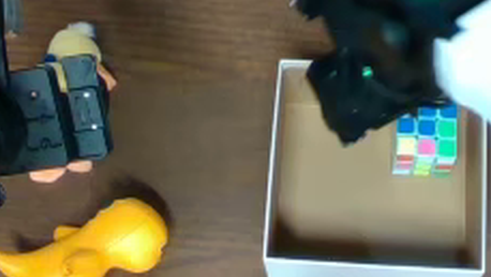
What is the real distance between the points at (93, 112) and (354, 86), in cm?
20.2
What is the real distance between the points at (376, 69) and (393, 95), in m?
0.030
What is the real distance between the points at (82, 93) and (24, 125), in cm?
4.1
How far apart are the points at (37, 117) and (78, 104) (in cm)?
2.8
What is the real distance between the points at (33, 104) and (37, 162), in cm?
3.7
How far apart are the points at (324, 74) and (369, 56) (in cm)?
5.0
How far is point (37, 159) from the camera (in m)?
0.615
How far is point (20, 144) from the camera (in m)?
0.611
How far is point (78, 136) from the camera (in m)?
0.630
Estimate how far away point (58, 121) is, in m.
0.608
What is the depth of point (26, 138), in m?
0.613
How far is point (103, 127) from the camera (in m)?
0.629
